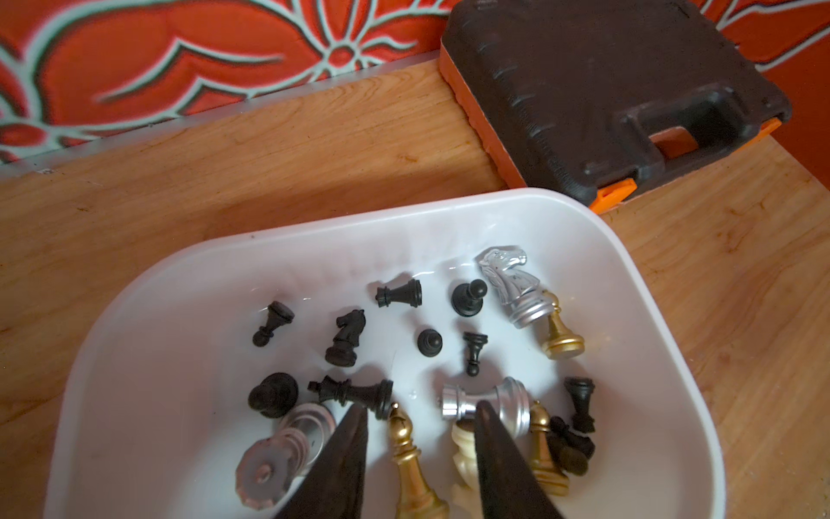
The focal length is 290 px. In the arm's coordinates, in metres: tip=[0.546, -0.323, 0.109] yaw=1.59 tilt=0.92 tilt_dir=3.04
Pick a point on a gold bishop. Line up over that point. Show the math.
Gold bishop: pixel (406, 453)
Spot straight below the gripper: (399, 409)
Gap right in the image ≈ 0.004 m
Gap up in the image ≈ -0.019 m
Image right, in the arm's axes = (cos(yaw), sin(yaw)) = (cos(1.59), sin(1.59)) = (-0.019, 1.000)
Image up, in the arm's axes = (-sin(yaw), cos(yaw)) = (-1.000, -0.019)
Move = gap right × image right + gap up × image up = 0.004 × (-0.019, 1.000) + (-0.019) × (-1.000, -0.019) = (0.019, 0.004) m
New position = tip + move = (0.546, -0.323) + (0.019, 0.004) = (0.565, -0.319) m
Length of the move = √(0.019² + 0.004²) = 0.019 m
Lined up before the move (within 0.02 m)? 0.019 < 0.02, so yes
